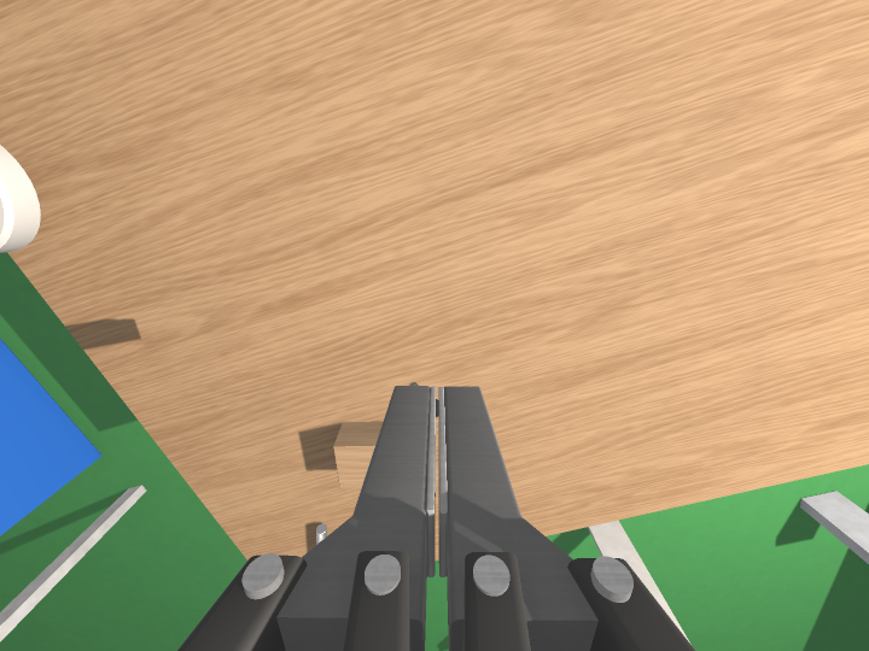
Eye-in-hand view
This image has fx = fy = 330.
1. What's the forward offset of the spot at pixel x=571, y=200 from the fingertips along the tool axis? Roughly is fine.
8 in
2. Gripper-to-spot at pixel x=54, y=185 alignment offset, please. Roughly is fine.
left 11 in and up 3 in
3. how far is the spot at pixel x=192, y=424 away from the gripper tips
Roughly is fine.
13 in
